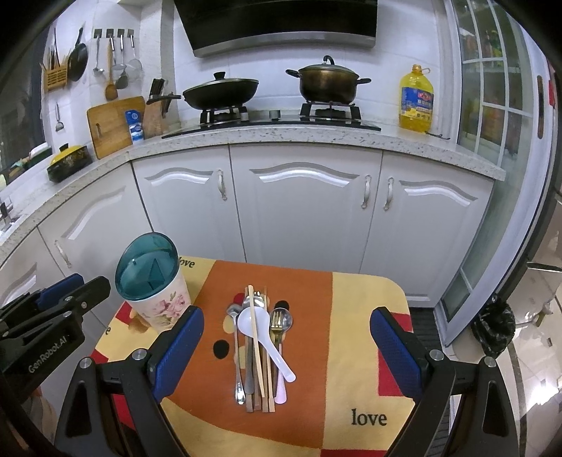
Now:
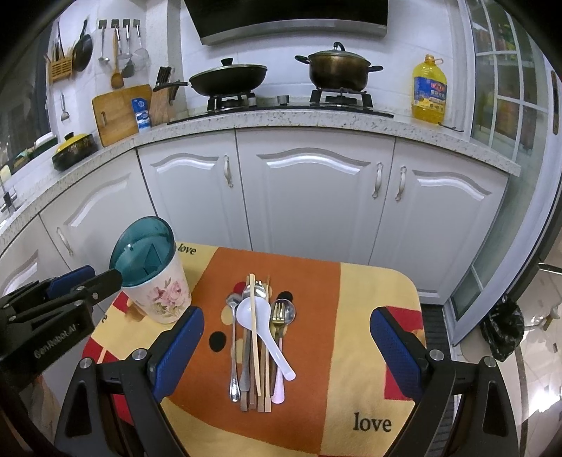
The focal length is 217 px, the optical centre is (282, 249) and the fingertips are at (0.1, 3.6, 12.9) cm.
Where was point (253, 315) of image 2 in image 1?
[253, 323]
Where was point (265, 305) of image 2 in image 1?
[264, 314]
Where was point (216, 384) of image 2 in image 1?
[222, 388]
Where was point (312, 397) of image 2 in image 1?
[310, 397]
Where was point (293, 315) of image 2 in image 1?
[290, 322]
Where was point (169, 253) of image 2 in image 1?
[173, 268]
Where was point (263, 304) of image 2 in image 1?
[262, 313]
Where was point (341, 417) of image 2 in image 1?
[337, 414]
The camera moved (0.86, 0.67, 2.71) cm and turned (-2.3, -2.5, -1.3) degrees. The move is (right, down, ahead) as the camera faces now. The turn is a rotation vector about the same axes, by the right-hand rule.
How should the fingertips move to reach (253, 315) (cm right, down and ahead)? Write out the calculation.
Same point in image 1: (253, 323)
Lens distortion: small
Corrected for the turn = (253, 323) rotated by (2.3, 2.5, 1.3) degrees = (261, 313)
Shift in x = 261 - 253 = 8 px, too small to triangulate
Depth by eye ~ 30.7 cm
Right of the camera ~ -4.4 cm
Down from the camera ~ 9.7 cm
Offset = (right, down, depth) - fingertips = (-4.4, 9.7, 30.7) - (0.1, 3.6, 12.9) = (-4.5, 6.1, 17.8) cm
Between the fingers? no
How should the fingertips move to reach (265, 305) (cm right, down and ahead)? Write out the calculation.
Same point in image 1: (264, 314)
Lens distortion: small
Corrected for the turn = (264, 314) rotated by (2.3, 2.5, 1.3) degrees = (272, 304)
Shift in x = 272 - 265 = 7 px, too small to triangulate
Depth by eye ~ 32.4 cm
Right of the camera ~ -2.7 cm
Down from the camera ~ 8.5 cm
Offset = (right, down, depth) - fingertips = (-2.7, 8.5, 32.4) - (0.1, 3.6, 12.9) = (-2.8, 4.9, 19.5) cm
Between the fingers? no
